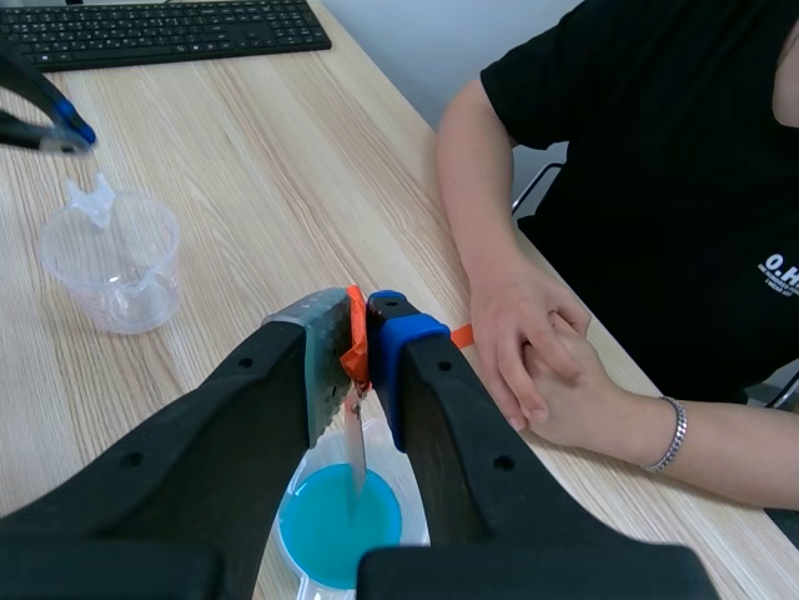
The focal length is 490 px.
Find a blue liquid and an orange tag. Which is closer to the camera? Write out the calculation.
Blue liquid: at (326, 538), depth: about 33.5 cm
Orange tag: at (353, 363), depth: about 11.9 cm
Compare the depths: 11.9 < 33.5
Closer to the camera: orange tag
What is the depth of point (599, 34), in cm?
48.9
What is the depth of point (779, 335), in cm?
46.7
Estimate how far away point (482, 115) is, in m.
0.572
